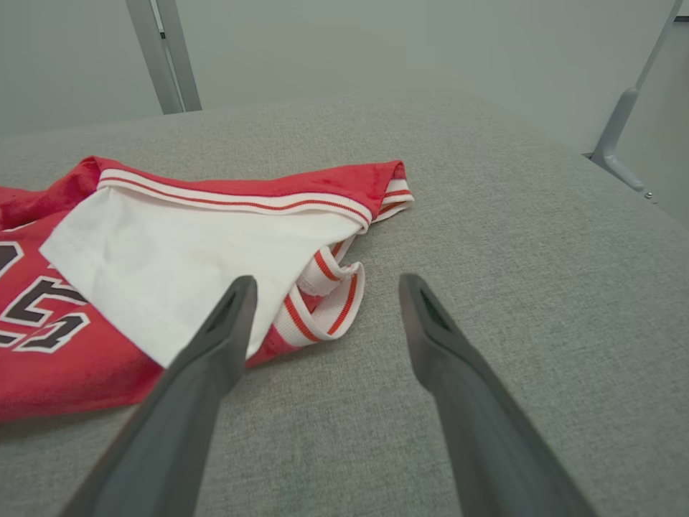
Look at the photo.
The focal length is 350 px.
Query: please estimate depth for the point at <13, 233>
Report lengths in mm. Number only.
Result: 179
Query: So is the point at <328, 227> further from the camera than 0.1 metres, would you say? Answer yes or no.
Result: yes
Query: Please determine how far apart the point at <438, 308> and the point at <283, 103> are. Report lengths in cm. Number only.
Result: 38
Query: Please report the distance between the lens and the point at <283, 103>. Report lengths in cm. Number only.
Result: 40
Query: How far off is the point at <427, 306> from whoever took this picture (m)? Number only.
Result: 0.09
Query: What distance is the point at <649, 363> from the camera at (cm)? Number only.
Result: 18
